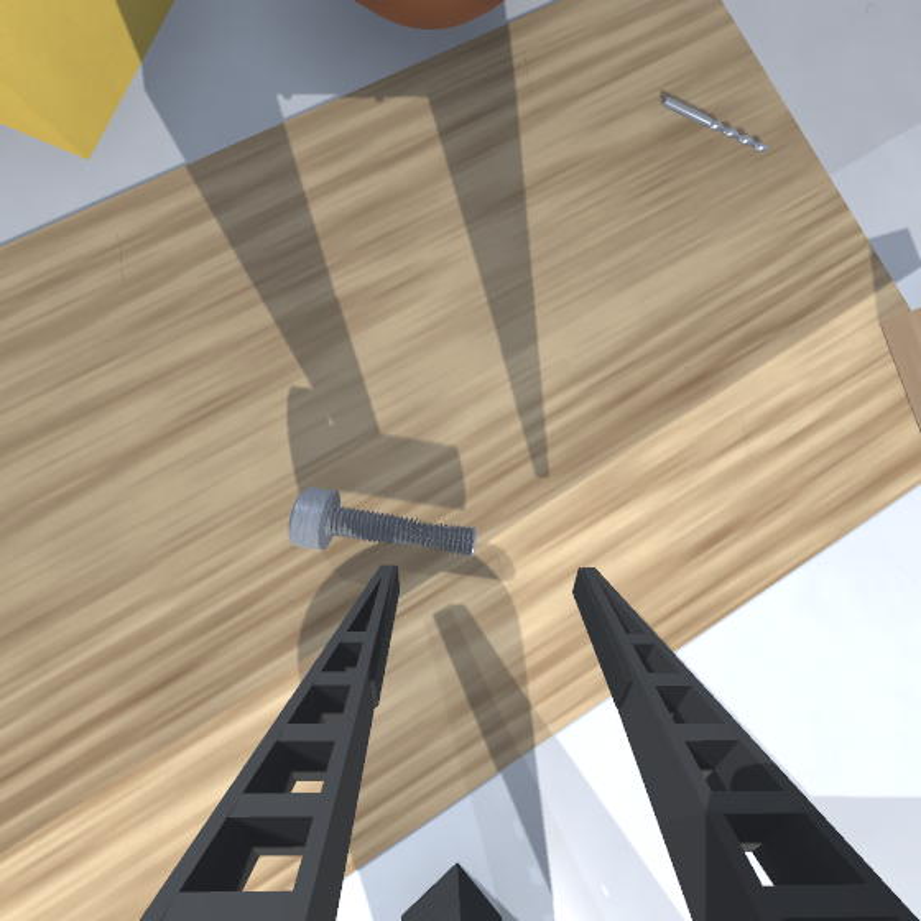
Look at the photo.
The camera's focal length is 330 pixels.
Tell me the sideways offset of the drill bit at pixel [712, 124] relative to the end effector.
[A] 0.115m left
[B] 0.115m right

B

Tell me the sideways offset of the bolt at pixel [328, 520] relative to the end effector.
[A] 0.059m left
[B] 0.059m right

A

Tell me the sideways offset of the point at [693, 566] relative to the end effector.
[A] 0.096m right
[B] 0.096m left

A

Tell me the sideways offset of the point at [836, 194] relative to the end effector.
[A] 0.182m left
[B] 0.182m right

B

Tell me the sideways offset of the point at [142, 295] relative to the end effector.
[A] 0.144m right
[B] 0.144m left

B

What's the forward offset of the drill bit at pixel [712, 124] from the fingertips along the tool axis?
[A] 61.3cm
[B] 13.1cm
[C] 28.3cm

B

